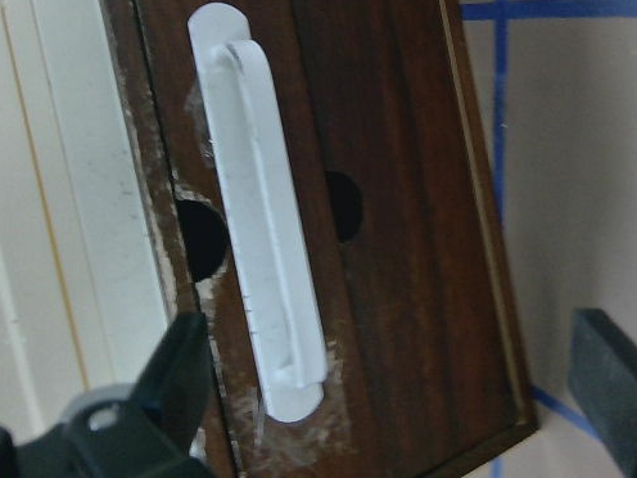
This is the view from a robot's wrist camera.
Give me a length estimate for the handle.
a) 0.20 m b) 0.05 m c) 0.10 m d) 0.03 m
a
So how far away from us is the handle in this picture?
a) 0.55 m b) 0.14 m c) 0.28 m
c
